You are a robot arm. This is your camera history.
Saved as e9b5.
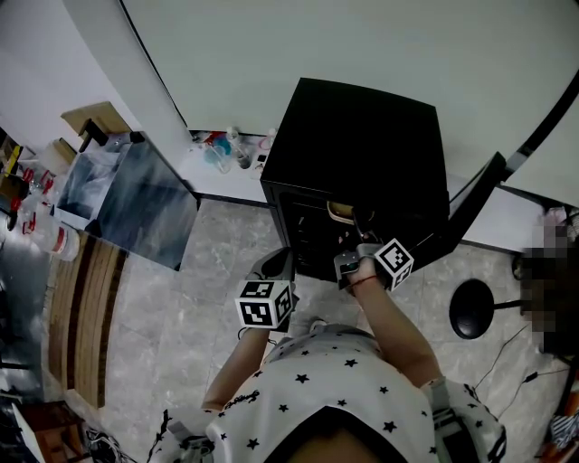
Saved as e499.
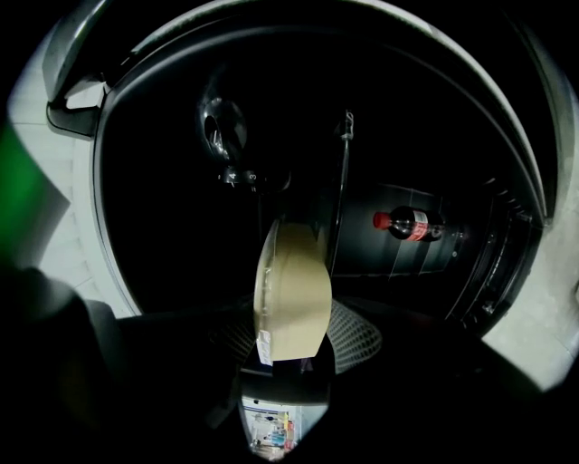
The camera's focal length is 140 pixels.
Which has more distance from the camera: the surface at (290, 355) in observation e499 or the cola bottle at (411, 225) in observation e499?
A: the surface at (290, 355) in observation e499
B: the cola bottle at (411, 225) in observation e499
B

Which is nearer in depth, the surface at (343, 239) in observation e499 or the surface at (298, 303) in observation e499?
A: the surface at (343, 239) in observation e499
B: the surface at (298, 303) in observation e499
B

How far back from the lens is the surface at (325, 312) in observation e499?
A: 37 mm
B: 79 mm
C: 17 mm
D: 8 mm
B

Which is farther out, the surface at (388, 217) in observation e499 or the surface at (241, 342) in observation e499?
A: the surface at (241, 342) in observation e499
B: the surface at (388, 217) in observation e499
B

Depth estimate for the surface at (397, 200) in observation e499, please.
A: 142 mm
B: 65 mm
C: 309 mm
C

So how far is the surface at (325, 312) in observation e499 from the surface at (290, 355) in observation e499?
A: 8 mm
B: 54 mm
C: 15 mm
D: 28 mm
B

